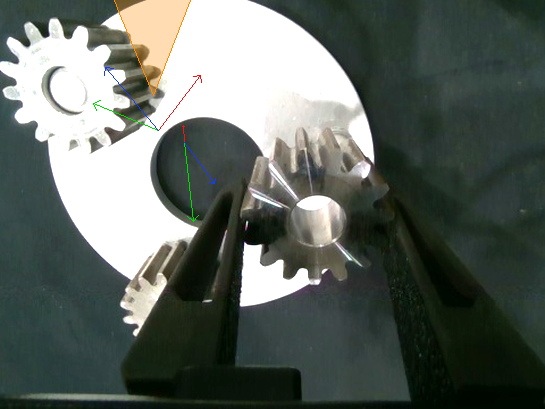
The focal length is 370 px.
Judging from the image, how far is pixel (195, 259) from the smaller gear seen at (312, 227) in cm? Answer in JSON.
{"value_cm": 3.9}
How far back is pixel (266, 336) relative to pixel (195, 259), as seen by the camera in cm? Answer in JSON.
{"value_cm": 11.3}
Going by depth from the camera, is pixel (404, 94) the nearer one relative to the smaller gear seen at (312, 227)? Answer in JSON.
{"value": false}
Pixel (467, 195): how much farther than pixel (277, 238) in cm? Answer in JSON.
{"value_cm": 5.3}
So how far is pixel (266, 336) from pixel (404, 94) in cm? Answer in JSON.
{"value_cm": 14.0}
